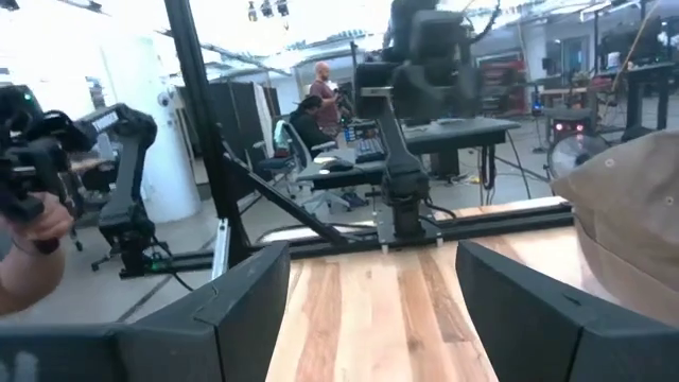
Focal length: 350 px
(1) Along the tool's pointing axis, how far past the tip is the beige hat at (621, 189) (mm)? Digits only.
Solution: 240
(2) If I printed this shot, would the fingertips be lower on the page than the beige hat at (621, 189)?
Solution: Yes
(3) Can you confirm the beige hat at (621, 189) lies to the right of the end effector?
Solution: Yes
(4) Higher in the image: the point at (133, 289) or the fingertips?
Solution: The fingertips
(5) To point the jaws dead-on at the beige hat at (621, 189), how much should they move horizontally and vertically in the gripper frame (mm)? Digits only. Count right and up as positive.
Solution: 283, -66
